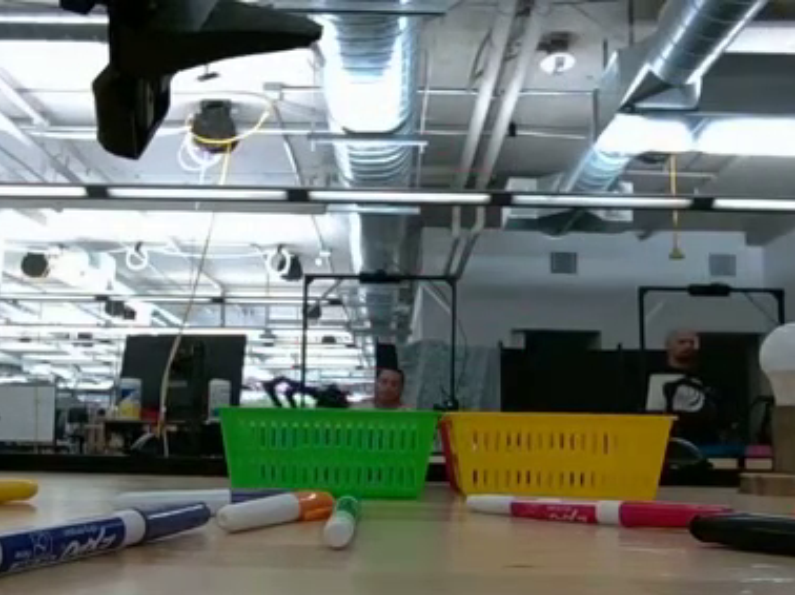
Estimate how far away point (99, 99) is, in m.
0.31
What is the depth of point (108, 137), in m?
0.32
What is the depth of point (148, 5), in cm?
29.4
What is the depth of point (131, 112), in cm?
31.0
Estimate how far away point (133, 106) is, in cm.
30.8
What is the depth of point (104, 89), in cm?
30.3
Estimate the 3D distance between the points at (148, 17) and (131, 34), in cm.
1.0
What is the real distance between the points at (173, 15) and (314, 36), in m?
0.06
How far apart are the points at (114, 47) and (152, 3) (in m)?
0.03
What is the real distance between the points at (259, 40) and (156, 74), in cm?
4.7
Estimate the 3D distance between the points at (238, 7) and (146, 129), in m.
0.08
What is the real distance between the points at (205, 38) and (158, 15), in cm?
2.1
